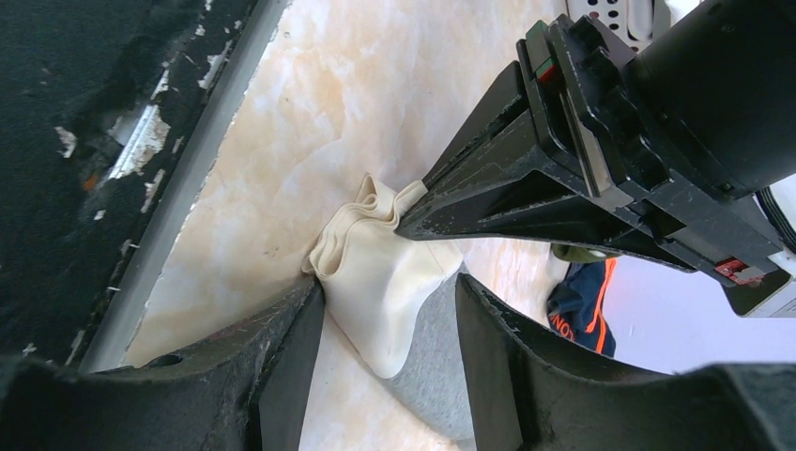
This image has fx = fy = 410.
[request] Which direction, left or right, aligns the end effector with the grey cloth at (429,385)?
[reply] For the grey cloth at (429,385), it's right.
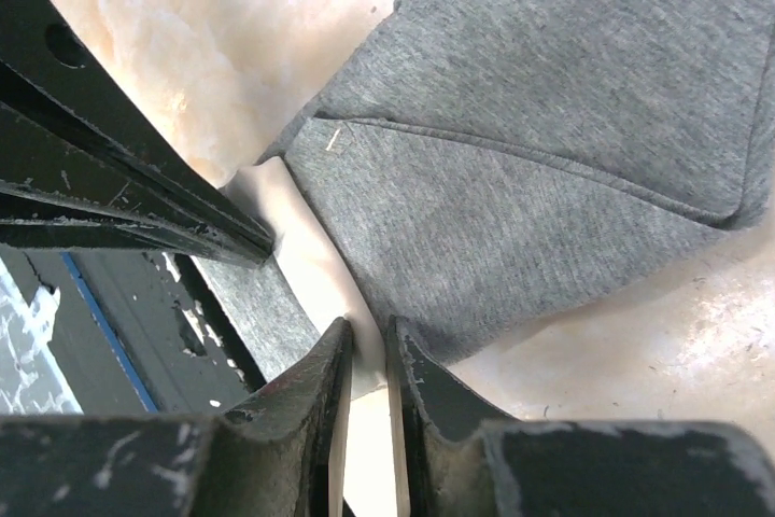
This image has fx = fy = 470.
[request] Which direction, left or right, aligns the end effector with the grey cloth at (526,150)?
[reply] For the grey cloth at (526,150), it's right.
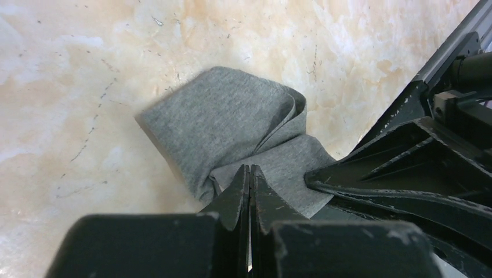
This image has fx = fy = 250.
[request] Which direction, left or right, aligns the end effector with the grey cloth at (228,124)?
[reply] For the grey cloth at (228,124), it's left.
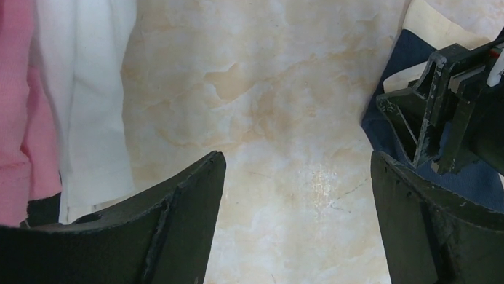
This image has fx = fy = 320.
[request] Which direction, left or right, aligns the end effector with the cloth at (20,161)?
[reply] For the cloth at (20,161), it's left.
